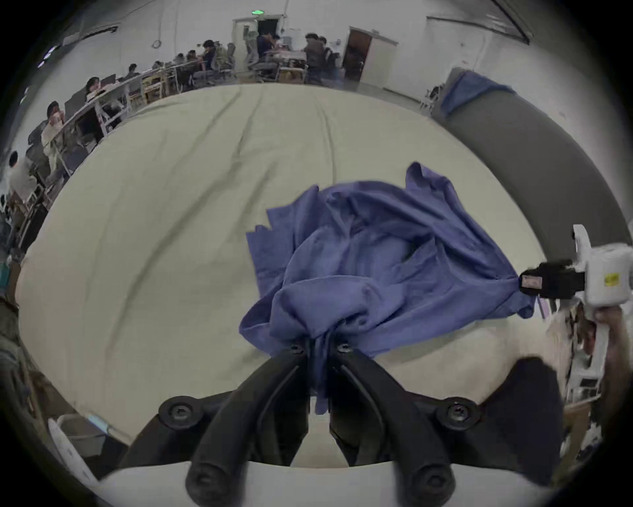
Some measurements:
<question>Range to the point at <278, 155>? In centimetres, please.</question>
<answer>33.2 centimetres</answer>
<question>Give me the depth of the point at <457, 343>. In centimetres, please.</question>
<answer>20.3 centimetres</answer>
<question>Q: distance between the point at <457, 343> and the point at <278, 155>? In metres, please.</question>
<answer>0.448 metres</answer>
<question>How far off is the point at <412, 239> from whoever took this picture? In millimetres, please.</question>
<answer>253 millimetres</answer>
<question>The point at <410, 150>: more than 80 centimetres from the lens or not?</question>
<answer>no</answer>
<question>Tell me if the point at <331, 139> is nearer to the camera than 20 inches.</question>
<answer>yes</answer>
